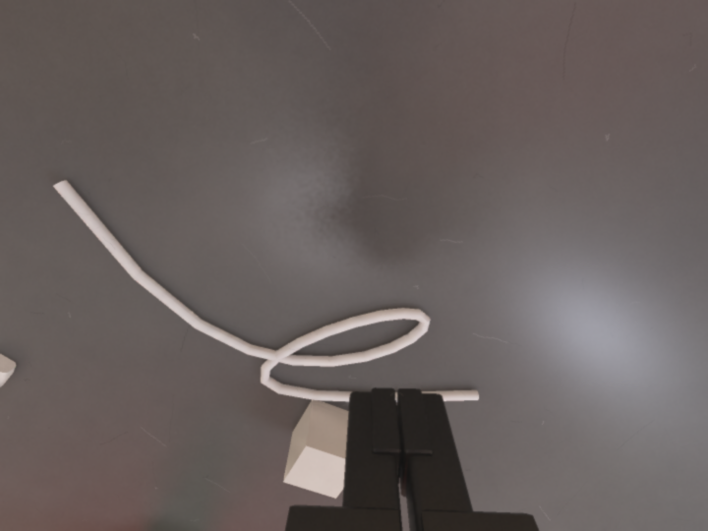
| depth to the block at <319, 449> | 19.2 cm |
| point <48, 214> behind point <102, 32> (depth) | 3.2 cm |
| farther target (point <640, 383>, point <24, 1>) | point <640, 383> |
| point <9, 257> camera depth | 18.1 cm |
| depth to point <657, 292> | 18.9 cm |
| point <147, 383> depth | 21.7 cm |
| the block at <319, 449> to point <9, 257> dist | 19.1 cm |
